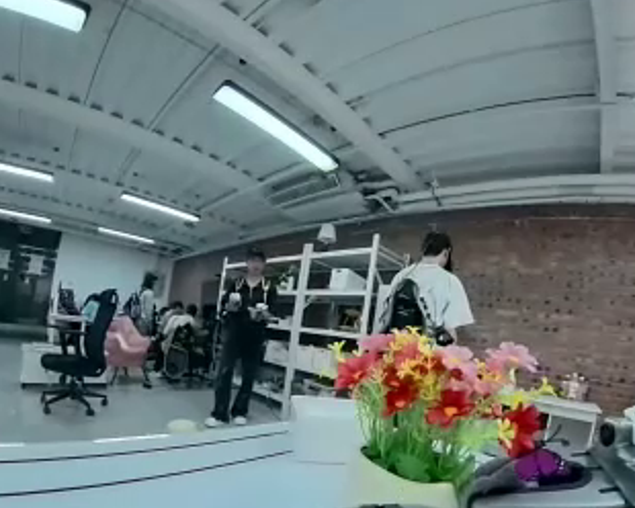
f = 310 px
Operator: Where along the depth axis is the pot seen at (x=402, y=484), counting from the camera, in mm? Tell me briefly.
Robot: The range from the camera to the pot seen at (x=402, y=484) is 174 millimeters.
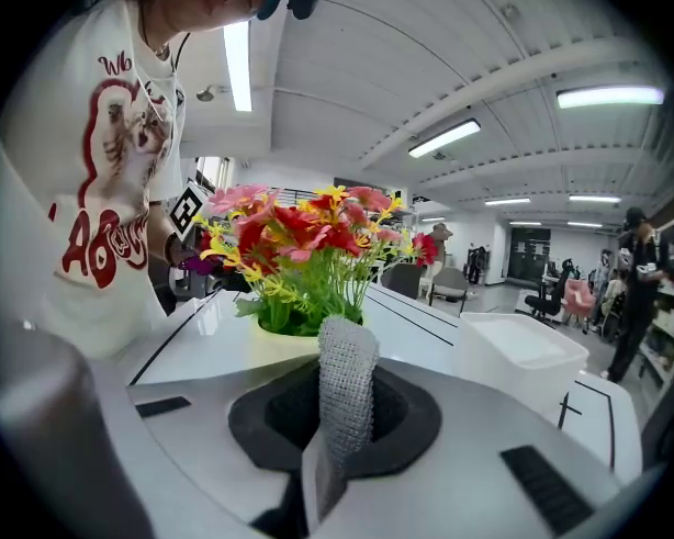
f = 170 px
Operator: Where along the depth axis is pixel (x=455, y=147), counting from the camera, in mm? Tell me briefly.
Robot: The range from the camera to pixel (x=455, y=147) is 2220 millimeters.
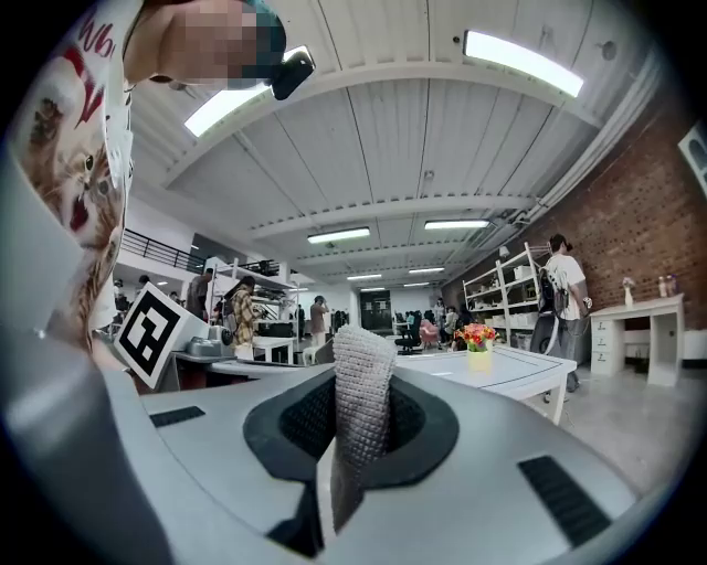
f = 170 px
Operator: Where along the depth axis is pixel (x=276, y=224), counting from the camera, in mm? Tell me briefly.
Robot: The range from the camera to pixel (x=276, y=224) is 3116 millimeters.
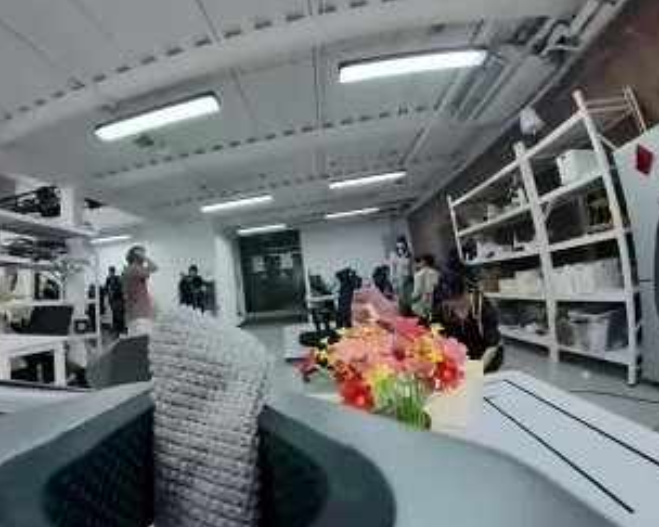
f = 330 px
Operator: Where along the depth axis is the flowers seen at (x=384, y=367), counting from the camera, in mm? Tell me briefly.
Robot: The range from the camera to the flowers seen at (x=384, y=367) is 304 millimeters.
